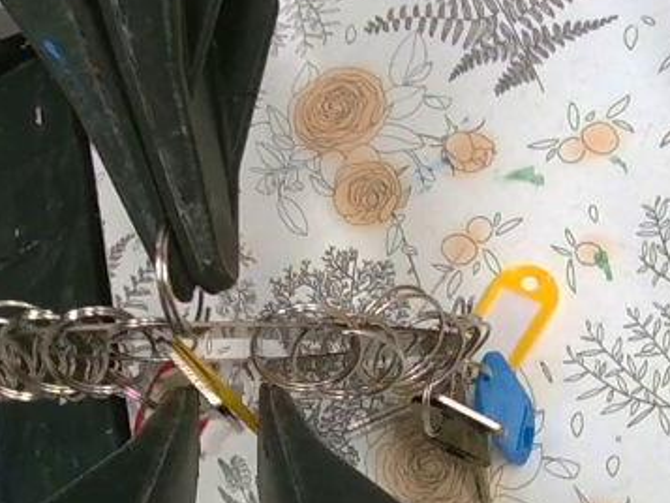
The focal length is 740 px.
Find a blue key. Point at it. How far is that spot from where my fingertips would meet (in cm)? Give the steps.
Where the fingertips would meet: pixel (226, 403), depth ~ 14.9 cm
Blue key: pixel (502, 398), depth ~ 23.1 cm
Forward = object depth - fingertip depth = 23.1 - 14.9 = 8.2 cm
Right of the fingertips ~ 8.6 cm
Down from the fingertips ~ 0.9 cm
Straight-line distance = sqrt(forward**2 + right**2 + down**2) = sqrt(8.2**2 + 8.6**2 + 0.9**2) = 11.9 cm
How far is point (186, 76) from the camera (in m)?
0.129
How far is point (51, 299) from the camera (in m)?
0.329
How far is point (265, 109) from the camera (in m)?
0.313
